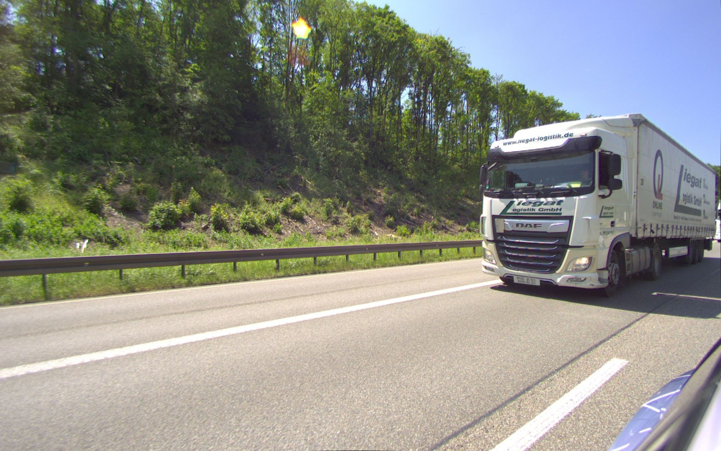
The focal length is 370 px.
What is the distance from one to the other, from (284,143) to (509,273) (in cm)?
3193

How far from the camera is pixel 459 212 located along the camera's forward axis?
40.6m

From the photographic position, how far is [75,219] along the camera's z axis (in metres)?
16.0

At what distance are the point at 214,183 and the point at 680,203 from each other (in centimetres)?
2393

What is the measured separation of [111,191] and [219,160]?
1212 centimetres

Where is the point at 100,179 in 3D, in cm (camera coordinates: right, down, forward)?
(-1407, -221, 2056)

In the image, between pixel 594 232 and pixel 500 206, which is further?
pixel 500 206

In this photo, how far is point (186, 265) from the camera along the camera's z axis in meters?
9.85

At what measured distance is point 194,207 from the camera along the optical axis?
68.9ft

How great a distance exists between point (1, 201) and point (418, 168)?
135ft

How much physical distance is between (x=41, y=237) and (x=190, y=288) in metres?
9.68

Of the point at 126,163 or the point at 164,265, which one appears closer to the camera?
the point at 164,265

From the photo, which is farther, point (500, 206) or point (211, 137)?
point (211, 137)

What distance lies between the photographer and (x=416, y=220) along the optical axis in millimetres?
32830

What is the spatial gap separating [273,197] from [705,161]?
22.9m

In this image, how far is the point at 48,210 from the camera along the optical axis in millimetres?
16107

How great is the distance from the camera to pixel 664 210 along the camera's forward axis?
33.7 feet

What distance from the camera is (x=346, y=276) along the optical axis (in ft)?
33.5

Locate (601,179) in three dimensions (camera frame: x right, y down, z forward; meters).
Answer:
(5.01, -0.82, 7.60)

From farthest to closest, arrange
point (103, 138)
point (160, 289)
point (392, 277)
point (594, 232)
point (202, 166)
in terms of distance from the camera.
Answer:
point (202, 166) > point (103, 138) > point (392, 277) > point (160, 289) > point (594, 232)

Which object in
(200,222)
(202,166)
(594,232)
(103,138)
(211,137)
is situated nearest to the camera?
(594,232)

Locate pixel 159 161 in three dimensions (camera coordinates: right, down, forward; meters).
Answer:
(-13.87, -4.09, 26.29)

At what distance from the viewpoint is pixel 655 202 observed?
955 centimetres
